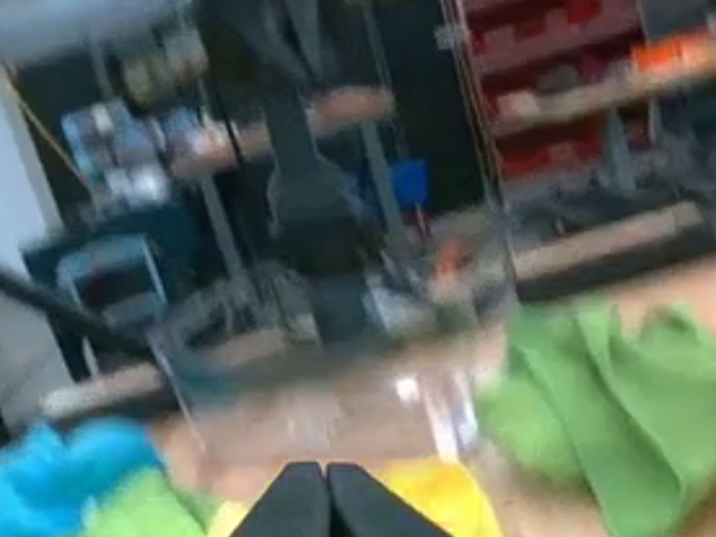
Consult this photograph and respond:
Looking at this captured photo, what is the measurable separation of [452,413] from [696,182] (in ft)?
6.560

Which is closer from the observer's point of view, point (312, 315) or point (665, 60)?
point (312, 315)

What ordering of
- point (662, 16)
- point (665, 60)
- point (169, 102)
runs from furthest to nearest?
point (662, 16)
point (665, 60)
point (169, 102)

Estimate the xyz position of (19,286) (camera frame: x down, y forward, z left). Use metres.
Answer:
(0.015, 0.720, 0.303)

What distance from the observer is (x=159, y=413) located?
74.8cm

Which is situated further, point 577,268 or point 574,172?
point 574,172

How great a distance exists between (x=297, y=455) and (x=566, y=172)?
130.19 inches

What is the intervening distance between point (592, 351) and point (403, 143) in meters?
3.624

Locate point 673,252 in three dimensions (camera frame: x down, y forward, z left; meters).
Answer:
(-0.011, 0.752, -0.263)

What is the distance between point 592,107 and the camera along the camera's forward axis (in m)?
2.991

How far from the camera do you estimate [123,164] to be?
264.3 centimetres

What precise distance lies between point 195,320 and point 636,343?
1.139 ft

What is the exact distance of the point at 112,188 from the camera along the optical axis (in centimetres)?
266.1

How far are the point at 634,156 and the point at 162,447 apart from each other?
126.43 inches

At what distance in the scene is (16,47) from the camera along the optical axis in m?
4.325

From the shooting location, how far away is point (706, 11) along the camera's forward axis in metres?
3.422

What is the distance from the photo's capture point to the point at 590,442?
441mm

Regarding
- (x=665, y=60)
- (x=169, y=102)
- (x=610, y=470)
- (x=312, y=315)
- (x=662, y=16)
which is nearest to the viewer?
(x=610, y=470)

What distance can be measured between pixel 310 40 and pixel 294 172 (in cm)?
30.2

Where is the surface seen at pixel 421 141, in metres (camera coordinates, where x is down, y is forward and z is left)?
(-0.581, 4.046, -0.278)

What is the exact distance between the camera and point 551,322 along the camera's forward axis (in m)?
0.538

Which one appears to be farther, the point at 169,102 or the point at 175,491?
the point at 175,491

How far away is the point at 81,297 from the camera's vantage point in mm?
2654
